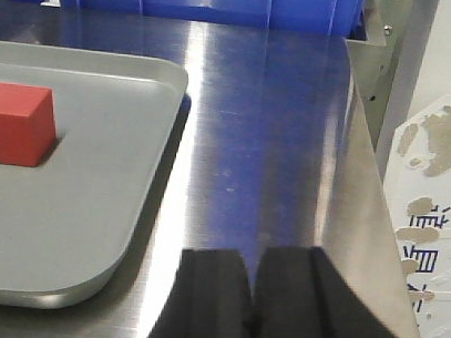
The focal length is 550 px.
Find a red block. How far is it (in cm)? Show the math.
Pixel: (11, 116)
Endpoints: (6, 163), (15, 84)
Size in the image = √((15 − 6)² + (163 − 84)²) = 80 px
Real size ≈ 4.7 cm
Distance from the camera = focal length × real size / size in the image = 550 × 4.7 / 80 = 32.3 cm
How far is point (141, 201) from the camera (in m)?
0.294
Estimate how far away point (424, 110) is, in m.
0.842
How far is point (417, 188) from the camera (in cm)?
90.6
